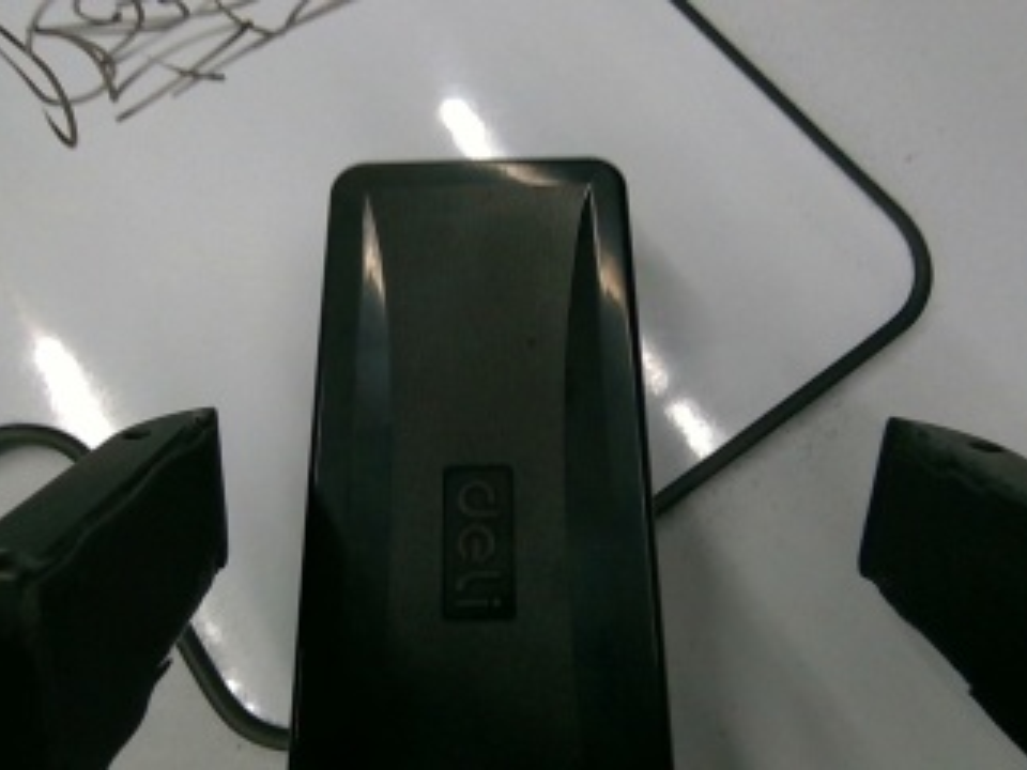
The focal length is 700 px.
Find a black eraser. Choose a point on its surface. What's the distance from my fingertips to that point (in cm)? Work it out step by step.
Where the fingertips would meet: at (525, 425), depth ≈ 11.2 cm
Black eraser: at (483, 482), depth ≈ 9.9 cm
Forward = object depth − fingertip depth = 9.9 − 11.2 = -1.3 cm
Right of the fingertips ≈ -0.7 cm
Down from the fingertips ≈ 0.7 cm
Straight-line distance = √(forward² + right² + down²) = √((-1.3)² + (-0.7)² + 0.7²) = 1.6 cm
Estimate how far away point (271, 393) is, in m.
0.134
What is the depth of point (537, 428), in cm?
10.1
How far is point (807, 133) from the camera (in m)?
0.148
